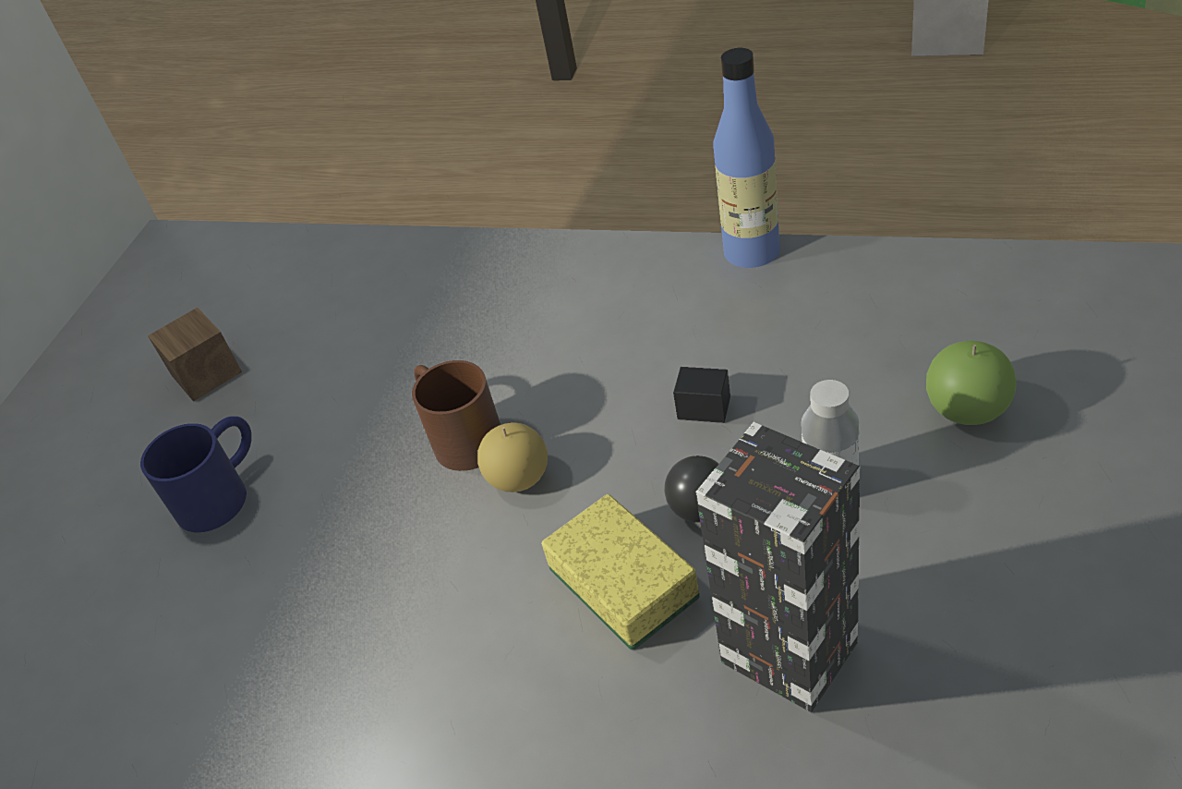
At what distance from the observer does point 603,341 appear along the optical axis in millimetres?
1147

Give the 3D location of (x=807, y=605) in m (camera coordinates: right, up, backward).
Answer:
(0.141, -0.137, -0.729)

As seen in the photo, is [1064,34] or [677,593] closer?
[677,593]

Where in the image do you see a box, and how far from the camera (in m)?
(783, 562), 0.710 m

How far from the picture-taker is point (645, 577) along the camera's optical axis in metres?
0.888

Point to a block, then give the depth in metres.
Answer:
(702, 394), 1.020 metres

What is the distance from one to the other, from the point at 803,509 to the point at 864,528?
0.849 ft

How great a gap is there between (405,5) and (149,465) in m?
3.107

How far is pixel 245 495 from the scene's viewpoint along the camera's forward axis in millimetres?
1073

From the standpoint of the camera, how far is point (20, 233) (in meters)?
1.245

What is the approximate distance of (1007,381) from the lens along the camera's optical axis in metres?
0.951

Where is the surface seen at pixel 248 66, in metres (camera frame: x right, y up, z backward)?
(-1.121, 1.075, -3.676)

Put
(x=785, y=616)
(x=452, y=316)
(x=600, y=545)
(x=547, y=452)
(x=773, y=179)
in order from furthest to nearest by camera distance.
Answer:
(x=452, y=316)
(x=773, y=179)
(x=547, y=452)
(x=600, y=545)
(x=785, y=616)

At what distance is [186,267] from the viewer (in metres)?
1.360

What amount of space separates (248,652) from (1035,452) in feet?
2.264

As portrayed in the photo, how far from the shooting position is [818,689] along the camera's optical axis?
2.689 ft

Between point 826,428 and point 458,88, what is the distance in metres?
2.691

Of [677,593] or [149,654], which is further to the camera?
[149,654]

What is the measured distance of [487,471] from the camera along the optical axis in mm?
995
